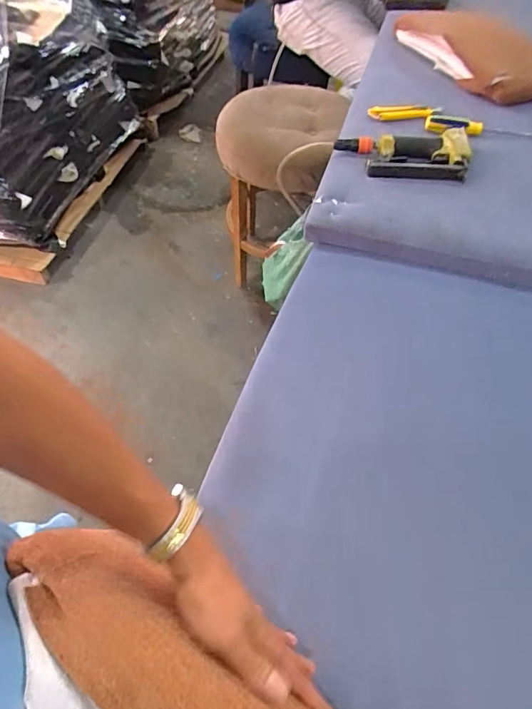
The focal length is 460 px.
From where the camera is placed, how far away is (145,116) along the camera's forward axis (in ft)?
7.297

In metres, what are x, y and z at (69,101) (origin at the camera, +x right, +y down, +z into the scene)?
(-0.725, -0.933, 1.689)

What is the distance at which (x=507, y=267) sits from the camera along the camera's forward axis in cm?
73.6

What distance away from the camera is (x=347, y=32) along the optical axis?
142.8cm

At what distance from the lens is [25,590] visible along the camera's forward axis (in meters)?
0.319

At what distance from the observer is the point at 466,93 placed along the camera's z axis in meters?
0.985

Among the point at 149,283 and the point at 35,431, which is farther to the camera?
the point at 149,283

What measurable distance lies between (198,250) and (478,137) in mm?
1242

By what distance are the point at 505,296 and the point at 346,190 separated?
12.99 inches

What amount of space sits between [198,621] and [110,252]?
179.1 cm

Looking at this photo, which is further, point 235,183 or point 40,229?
point 40,229

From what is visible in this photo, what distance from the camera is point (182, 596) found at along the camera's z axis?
347mm

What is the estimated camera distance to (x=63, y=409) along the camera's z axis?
29.9 cm

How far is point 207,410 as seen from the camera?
4.828ft

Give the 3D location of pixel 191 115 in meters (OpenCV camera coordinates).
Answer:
(-0.398, -1.277, 2.442)

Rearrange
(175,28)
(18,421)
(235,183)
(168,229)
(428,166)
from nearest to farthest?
(18,421), (428,166), (235,183), (168,229), (175,28)

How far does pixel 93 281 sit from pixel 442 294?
1.486 m

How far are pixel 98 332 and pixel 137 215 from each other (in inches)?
27.26

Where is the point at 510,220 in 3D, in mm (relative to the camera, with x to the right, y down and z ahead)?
(409, -224, 767)

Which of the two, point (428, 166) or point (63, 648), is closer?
point (63, 648)

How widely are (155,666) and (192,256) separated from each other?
1.767 m

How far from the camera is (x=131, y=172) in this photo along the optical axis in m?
2.239

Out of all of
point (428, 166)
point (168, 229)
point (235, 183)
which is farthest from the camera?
point (168, 229)
